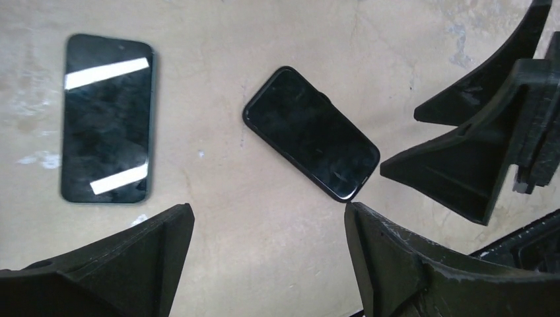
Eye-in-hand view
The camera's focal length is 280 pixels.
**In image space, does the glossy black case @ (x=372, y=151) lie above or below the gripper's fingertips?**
above

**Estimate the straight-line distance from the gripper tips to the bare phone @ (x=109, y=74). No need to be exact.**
8 in

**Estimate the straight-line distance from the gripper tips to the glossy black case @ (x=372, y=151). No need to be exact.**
8 in

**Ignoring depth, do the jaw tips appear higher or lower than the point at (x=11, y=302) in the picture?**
higher

